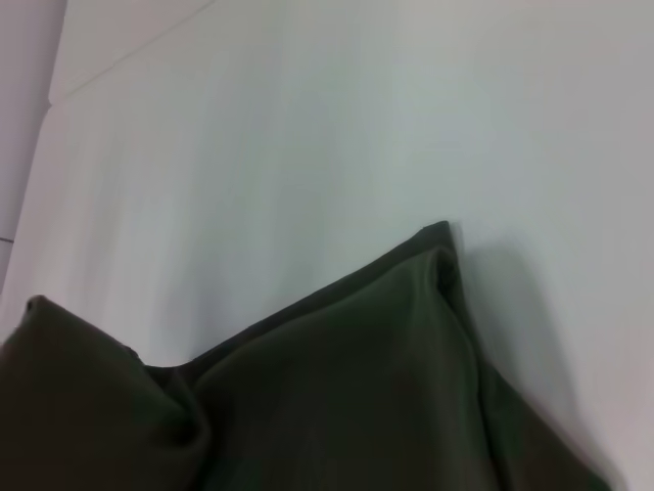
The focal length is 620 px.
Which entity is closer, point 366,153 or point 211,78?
point 366,153

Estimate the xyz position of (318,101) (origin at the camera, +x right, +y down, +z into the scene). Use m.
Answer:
(-0.011, -0.102, 0.436)

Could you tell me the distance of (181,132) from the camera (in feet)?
1.901

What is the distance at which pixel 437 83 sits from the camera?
0.358 meters

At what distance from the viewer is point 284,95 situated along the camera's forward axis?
47.0 centimetres

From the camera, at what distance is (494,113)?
0.324 meters

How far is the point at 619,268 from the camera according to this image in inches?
10.16

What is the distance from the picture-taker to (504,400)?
26.6cm

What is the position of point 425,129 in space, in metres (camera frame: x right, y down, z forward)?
(0.053, -0.068, 0.356)

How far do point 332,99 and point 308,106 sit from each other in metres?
0.026

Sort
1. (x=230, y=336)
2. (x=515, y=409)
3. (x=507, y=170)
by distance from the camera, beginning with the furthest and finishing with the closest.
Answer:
(x=230, y=336) > (x=507, y=170) > (x=515, y=409)

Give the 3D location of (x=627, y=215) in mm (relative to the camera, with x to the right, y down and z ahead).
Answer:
(123, -13, 261)

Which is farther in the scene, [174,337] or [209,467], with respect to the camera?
[174,337]

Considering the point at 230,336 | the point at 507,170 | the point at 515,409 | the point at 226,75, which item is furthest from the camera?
the point at 226,75

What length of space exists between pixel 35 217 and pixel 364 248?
0.629m

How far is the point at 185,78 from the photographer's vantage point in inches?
23.63

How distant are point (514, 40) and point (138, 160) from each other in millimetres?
427

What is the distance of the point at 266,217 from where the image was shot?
1.471ft

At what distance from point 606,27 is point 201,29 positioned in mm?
414

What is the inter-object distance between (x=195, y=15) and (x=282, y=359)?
406 mm

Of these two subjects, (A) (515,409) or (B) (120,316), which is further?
(B) (120,316)

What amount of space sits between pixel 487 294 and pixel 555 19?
14.1 centimetres

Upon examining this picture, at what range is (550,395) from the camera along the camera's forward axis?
0.872 ft
